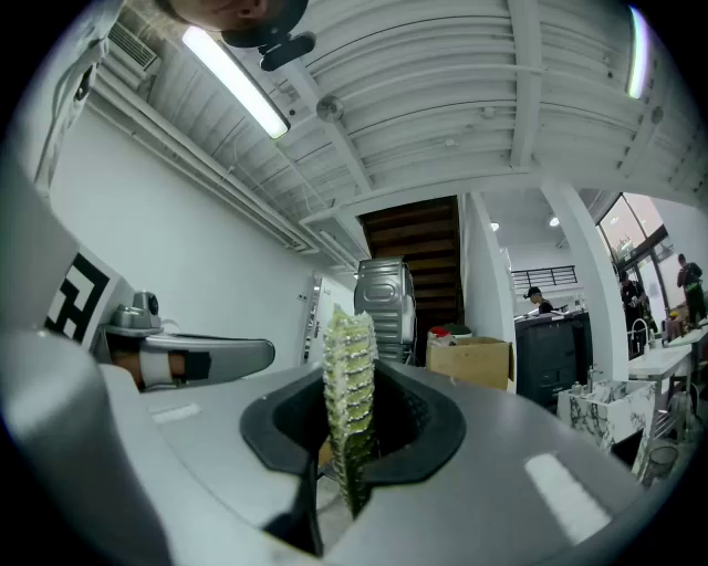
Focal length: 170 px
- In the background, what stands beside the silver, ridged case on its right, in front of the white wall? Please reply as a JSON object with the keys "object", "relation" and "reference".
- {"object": "cardboard box", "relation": "next to", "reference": "silver ridged case"}
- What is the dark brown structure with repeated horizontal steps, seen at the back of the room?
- A staircase
- closer one? the spot at <352, 375> / the point at <270, 163>
Use a full sentence.
- Looking at the spot at <352, 375> and the point at <270, 163>, what sits nearer the lens is the spot at <352, 375>.
- how far away is the spot at <352, 375> from the point at <309, 317>
Use a full sentence.
- The point at <309, 317> and the spot at <352, 375> sit about 3.23 meters from each other.
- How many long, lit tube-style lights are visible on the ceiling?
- There are two long, lit lights visible on the ceiling.
- Compute the depth of the point at <309, 317> in camera coordinates. Use a full sentence.
- The point at <309, 317> sits 3.09 meters from the camera.
- Say the depth of the point at <235, 289>. Use a full sentence.
- The estimated depth of the point at <235, 289> from the camera is 1.90 meters.
